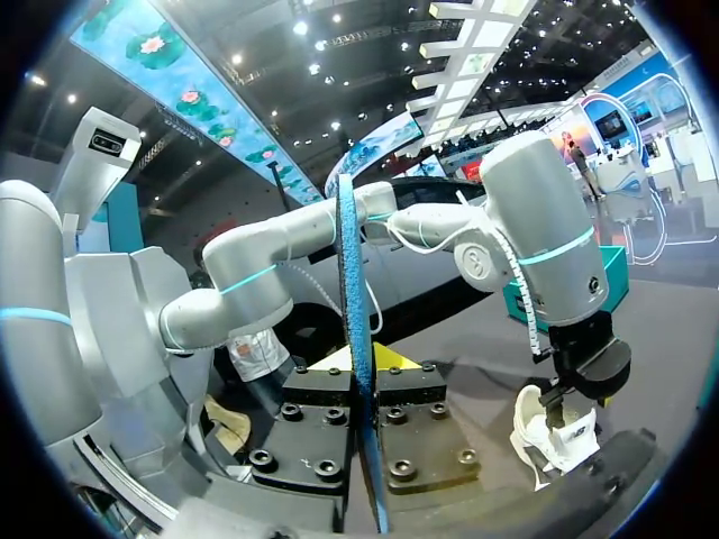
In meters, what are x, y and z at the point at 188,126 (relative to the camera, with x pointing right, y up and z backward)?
(-3.837, 2.885, -3.512)

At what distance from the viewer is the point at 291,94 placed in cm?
427.4

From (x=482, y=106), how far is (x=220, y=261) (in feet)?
27.17

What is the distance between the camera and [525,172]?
163mm

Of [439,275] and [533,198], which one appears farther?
[439,275]

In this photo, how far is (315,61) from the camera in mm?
3632

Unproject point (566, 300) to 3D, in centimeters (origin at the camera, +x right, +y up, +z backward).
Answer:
(18.6, -3.8, -15.8)

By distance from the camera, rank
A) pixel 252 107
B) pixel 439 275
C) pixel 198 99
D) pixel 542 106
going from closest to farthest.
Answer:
pixel 439 275, pixel 198 99, pixel 252 107, pixel 542 106

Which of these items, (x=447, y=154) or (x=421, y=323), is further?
(x=447, y=154)

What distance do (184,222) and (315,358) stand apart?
18.894ft

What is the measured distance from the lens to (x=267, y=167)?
226.94 inches

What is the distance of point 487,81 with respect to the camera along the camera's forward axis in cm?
515.6

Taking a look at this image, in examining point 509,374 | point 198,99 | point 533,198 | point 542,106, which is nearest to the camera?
point 533,198

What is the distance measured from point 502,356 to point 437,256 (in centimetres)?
218.7

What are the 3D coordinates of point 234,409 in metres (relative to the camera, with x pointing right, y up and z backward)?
(-1.542, -1.786, -2.093)

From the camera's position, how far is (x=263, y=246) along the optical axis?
396mm

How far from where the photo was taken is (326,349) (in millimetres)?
2717

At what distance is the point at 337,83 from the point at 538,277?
5.93m

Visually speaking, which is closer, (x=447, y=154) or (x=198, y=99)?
(x=198, y=99)

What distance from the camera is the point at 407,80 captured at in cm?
486.2

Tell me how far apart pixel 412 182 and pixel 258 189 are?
464.2 centimetres

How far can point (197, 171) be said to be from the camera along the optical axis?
4727mm

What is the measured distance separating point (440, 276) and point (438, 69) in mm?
5718
